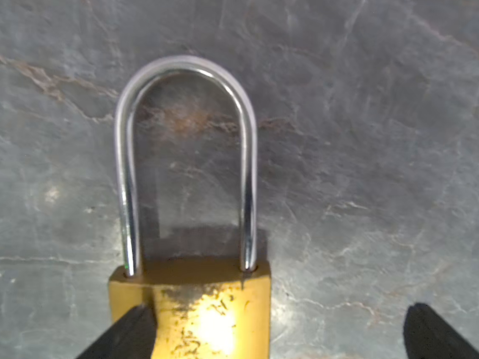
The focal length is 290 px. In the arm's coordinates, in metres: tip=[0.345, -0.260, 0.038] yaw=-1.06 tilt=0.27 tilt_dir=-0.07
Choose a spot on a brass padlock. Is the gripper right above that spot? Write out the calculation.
Brass padlock: pixel (210, 333)
Spot straight below the gripper: (266, 301)
Gap right in the picture ~ -0.021 m
Gap up in the picture ~ -0.008 m
Picture right, in the arm's axes = (cos(yaw), sin(yaw)) = (cos(-1.06), sin(-1.06)) = (0.489, -0.872)
Picture up, in the arm's axes = (-sin(yaw), cos(yaw)) = (0.872, 0.489)
Move = gap right * picture right + gap up * picture up = -0.021 * (0.489, -0.872) + (-0.008) * (0.872, 0.489) = (-0.017, 0.014) m
Target = tip + move = (0.345, -0.260) + (-0.017, 0.014) = (0.328, -0.246) m
Length of the move = sqrt((-0.017)**2 + 0.014**2) = 0.022 m
Lined up (within 0.02 m)? 0.022 >= 0.02, so no
